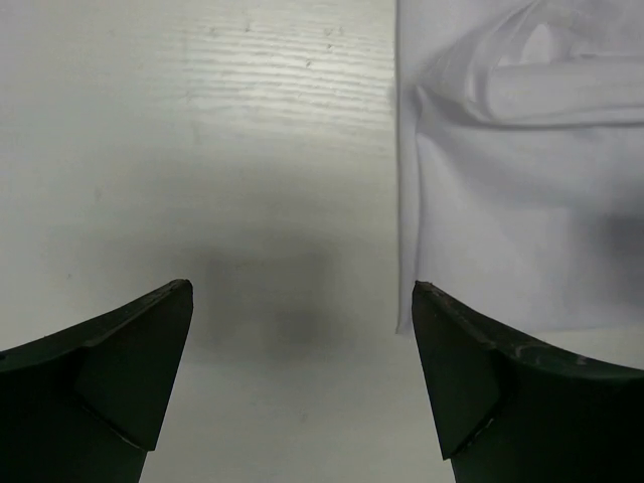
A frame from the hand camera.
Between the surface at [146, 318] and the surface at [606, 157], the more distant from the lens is the surface at [606, 157].
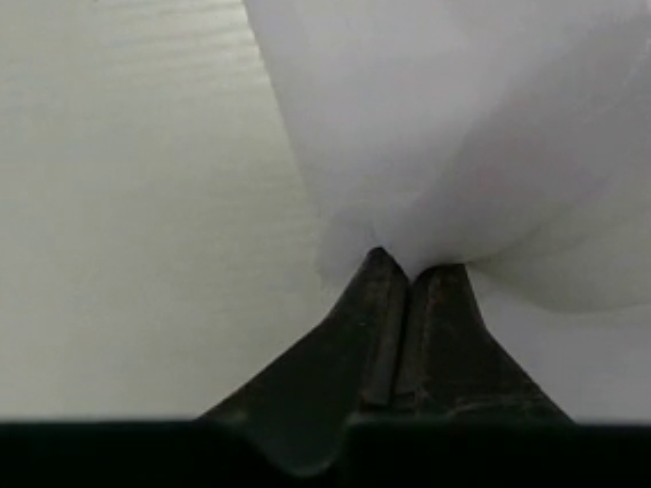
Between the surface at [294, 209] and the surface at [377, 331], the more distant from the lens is the surface at [294, 209].
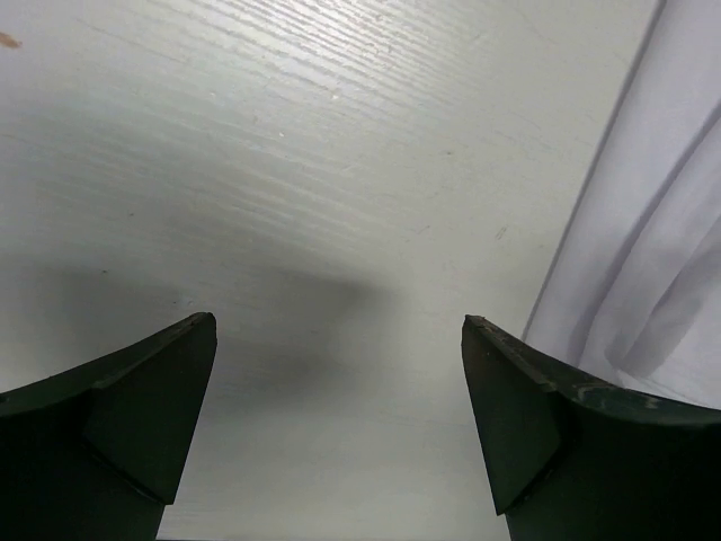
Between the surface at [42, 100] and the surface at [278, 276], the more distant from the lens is the surface at [278, 276].
